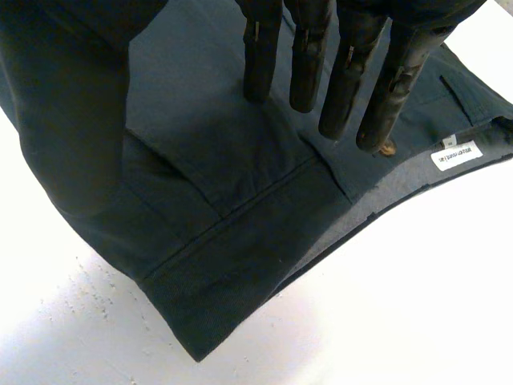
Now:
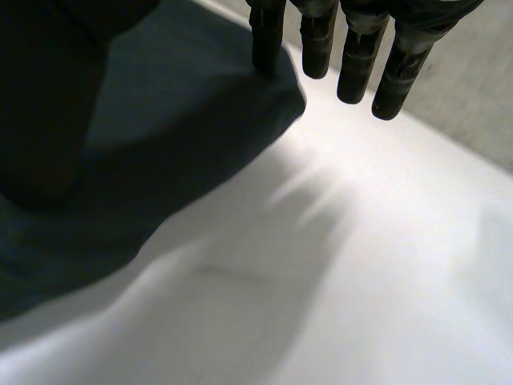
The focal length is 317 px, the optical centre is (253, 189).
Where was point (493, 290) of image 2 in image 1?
out of view
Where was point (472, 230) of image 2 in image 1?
out of view
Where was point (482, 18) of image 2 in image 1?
out of view
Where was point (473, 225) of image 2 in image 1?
out of view
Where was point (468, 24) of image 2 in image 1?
out of view
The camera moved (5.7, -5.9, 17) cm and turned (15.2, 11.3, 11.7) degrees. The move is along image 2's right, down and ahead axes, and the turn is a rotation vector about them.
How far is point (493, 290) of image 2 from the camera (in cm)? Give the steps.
Match in image 1: out of view, so can't triangulate
Depth by eye: about 22.0 cm
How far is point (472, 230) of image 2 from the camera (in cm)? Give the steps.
Match in image 1: out of view, so can't triangulate
Depth by eye: about 28.0 cm
